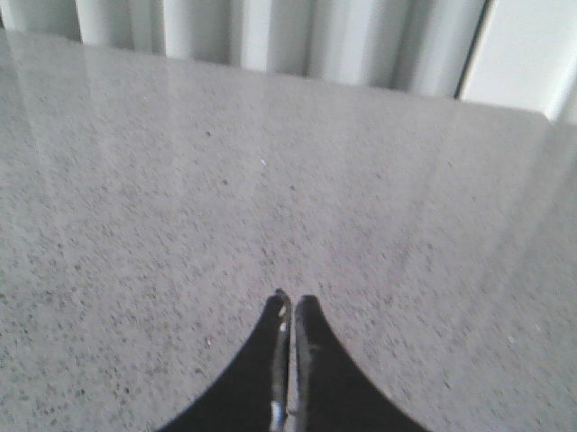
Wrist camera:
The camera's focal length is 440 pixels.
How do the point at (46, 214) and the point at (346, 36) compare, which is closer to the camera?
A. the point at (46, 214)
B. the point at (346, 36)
A.
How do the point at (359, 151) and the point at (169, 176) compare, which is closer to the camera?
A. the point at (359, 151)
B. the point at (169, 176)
B.
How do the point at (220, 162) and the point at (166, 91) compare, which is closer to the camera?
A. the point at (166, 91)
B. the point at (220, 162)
B.
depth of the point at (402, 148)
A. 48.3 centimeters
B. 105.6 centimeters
A.
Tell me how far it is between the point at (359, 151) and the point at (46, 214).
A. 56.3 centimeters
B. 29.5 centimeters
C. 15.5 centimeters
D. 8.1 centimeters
B.
